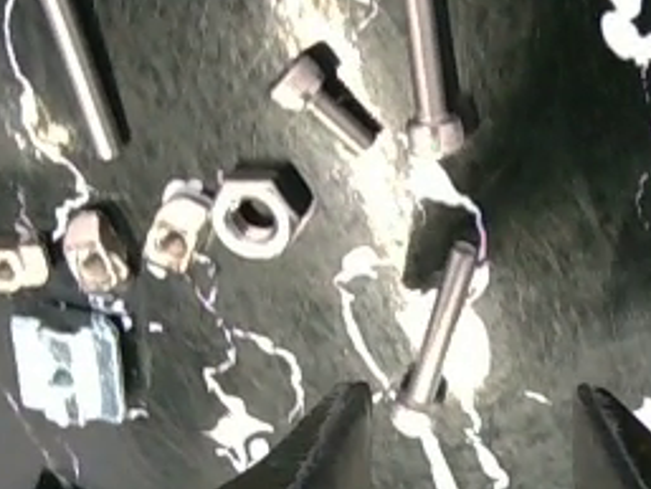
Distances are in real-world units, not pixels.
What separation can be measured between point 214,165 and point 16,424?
7.5cm

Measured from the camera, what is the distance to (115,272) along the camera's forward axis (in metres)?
0.174

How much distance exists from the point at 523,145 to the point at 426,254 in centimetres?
2.5

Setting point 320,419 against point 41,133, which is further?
point 41,133

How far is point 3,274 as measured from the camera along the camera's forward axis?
0.182m

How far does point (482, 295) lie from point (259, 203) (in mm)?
39

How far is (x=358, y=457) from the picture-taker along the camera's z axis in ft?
0.430

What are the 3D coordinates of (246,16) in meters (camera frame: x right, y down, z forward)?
(-0.011, -0.034, 0.152)

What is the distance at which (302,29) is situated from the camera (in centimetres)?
15.0

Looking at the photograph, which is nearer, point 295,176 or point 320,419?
point 320,419

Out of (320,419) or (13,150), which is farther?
(13,150)

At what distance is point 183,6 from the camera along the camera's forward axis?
0.154 m

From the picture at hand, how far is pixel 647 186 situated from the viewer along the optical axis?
0.145 metres

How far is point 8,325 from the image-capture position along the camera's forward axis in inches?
7.57

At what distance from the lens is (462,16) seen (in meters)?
0.142

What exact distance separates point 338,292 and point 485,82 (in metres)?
0.045

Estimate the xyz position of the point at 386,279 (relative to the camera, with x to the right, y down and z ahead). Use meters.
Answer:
(0.010, 0.006, 0.165)

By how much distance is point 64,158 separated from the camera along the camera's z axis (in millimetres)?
172

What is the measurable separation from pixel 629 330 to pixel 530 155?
0.034m

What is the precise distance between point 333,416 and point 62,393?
75 mm

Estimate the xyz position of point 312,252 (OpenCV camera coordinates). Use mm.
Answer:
(-2, 1, 167)
